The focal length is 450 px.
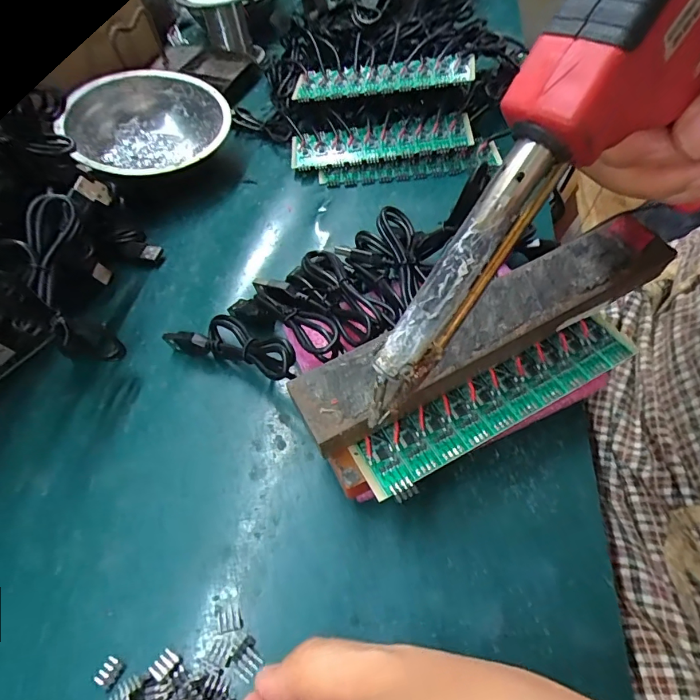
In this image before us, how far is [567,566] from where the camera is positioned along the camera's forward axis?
18.8cm

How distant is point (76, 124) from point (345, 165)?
0.217 metres

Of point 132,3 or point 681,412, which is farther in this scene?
point 132,3

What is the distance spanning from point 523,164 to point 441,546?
15.3 centimetres

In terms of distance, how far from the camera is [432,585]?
0.187 m

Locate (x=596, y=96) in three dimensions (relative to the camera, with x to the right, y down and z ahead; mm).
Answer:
(65, -67, 119)

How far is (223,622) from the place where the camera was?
18.5 centimetres

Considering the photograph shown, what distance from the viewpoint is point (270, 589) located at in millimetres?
193

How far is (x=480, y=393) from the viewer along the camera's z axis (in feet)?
0.681

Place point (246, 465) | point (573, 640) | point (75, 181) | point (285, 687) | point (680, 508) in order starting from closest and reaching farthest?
1. point (285, 687)
2. point (573, 640)
3. point (246, 465)
4. point (680, 508)
5. point (75, 181)

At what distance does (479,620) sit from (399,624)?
3.2cm

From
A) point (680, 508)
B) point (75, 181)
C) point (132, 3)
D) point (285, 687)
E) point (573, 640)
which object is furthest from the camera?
point (132, 3)

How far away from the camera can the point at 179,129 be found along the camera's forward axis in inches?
15.99

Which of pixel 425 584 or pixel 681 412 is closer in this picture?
pixel 425 584

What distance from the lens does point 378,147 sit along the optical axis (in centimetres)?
35.8

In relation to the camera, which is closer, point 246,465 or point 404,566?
point 404,566

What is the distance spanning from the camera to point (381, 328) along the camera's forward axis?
0.230m

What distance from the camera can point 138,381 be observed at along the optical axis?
0.263m

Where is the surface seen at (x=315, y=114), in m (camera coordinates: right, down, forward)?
(-0.029, -0.198, 0.383)

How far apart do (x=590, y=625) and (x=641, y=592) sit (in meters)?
0.099

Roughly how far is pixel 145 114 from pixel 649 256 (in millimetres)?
404

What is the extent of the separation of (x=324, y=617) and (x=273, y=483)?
0.204ft

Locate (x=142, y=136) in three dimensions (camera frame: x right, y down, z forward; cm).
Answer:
(-18.0, -18.6, 39.5)
